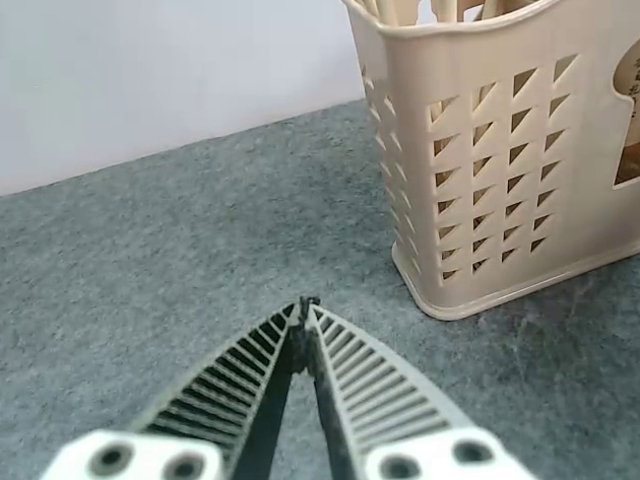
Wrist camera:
Of the surface at (135, 345) and the keyhole cut-out at (633, 118), the more distant from the viewpoint is the surface at (135, 345).
From where the picture was taken, the surface at (255, 364) is about 10.2 cm away.
The estimated depth of the surface at (608, 360) from the camera is 21.4 cm.
Compared with the surface at (96, 346), the surface at (53, 175) is farther from the lens by 18.7 cm.
The surface at (79, 207) sits 43.2 cm from the camera.
